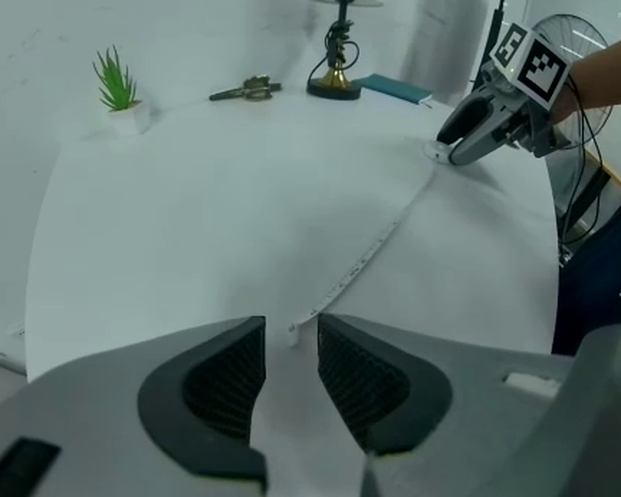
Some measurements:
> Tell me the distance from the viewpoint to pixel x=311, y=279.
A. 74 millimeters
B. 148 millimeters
B. 148 millimeters
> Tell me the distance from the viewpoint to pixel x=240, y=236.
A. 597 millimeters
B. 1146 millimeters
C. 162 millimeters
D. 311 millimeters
C. 162 millimeters
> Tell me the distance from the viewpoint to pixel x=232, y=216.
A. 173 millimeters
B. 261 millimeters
A. 173 millimeters
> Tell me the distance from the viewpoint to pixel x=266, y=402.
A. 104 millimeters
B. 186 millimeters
A. 104 millimeters
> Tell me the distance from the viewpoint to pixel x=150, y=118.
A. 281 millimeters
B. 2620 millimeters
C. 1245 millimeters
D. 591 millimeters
A. 281 millimeters
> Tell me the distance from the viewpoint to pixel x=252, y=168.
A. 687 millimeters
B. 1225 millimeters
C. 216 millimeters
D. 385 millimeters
C. 216 millimeters
